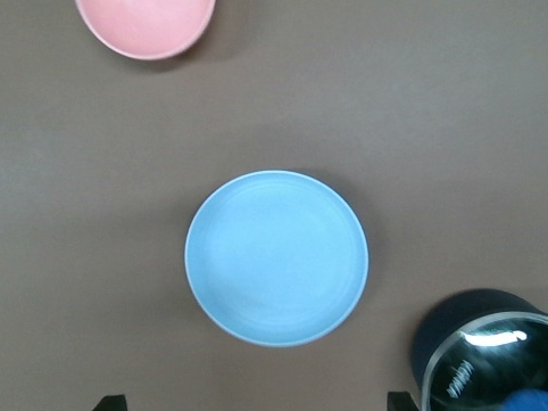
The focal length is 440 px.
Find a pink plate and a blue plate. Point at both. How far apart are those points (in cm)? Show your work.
Pink plate: at (149, 11), depth ≈ 45.1 cm
Blue plate: at (277, 245), depth ≈ 49.4 cm
Gap in the image plane ≈ 27.5 cm
Depth gap = 49.4 - 45.1 = 4.3 cm
Straight-line distance = sqrt(gap in the image plane^2 + depth gap^2) = sqrt(27.5^2 + 4.3^2) = 27.8 cm
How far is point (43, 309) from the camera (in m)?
0.541
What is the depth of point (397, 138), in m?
0.462
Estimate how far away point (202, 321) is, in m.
0.526
